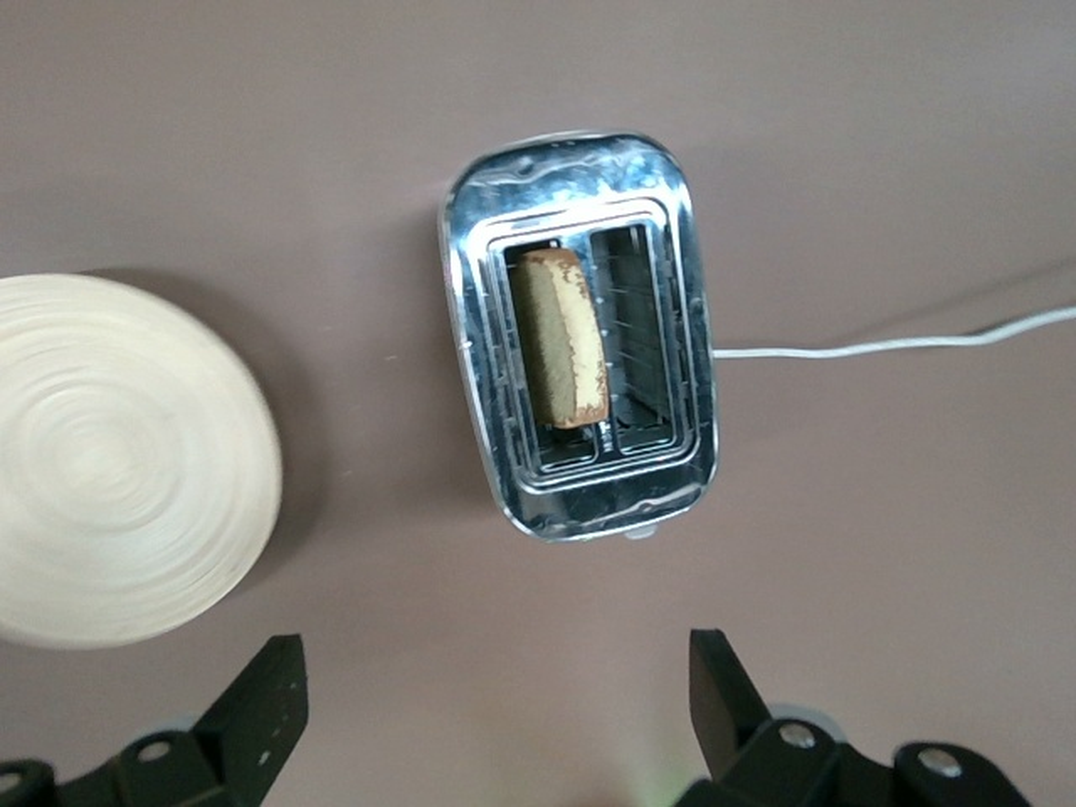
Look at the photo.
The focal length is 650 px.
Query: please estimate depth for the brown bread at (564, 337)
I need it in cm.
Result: 37.7
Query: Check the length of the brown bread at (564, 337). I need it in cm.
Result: 10.6
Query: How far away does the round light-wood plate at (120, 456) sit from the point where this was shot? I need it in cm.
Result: 53.7
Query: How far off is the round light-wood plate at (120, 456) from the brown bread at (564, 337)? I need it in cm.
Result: 40.6
